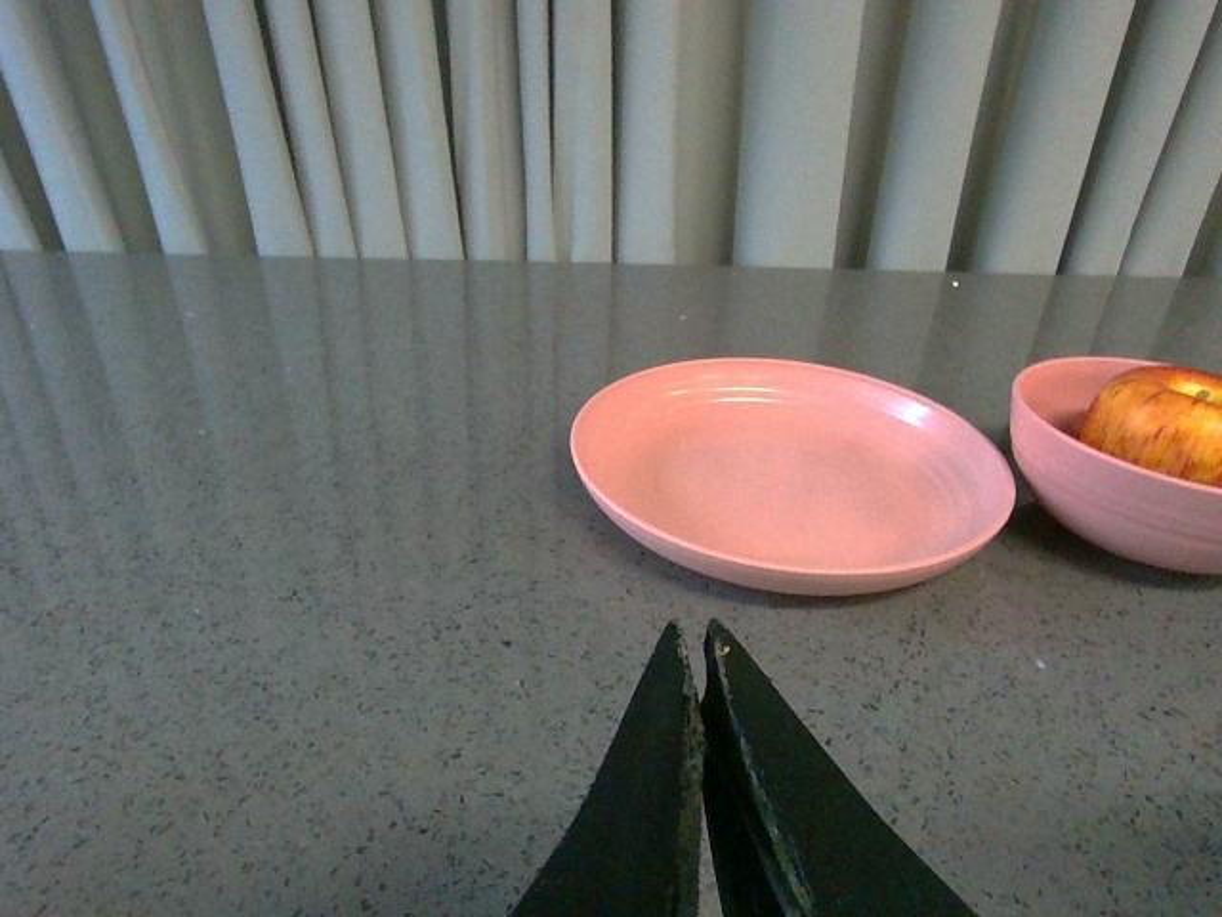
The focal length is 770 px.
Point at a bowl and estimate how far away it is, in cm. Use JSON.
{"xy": [1159, 520], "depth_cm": 27.4}
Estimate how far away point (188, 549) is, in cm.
31.2
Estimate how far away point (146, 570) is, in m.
0.299
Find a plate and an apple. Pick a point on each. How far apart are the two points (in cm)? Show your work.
Plate: pixel (778, 476), depth ≈ 36.4 cm
Apple: pixel (1156, 419), depth ≈ 30.9 cm
Gap across the image ≈ 14.5 cm
Depth gap = 36.4 − 30.9 = 5.5 cm
Total distance = √(gap across the image² + depth gap²) = √(14.5² + 5.5²) = 15.5 cm
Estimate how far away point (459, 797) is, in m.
0.213
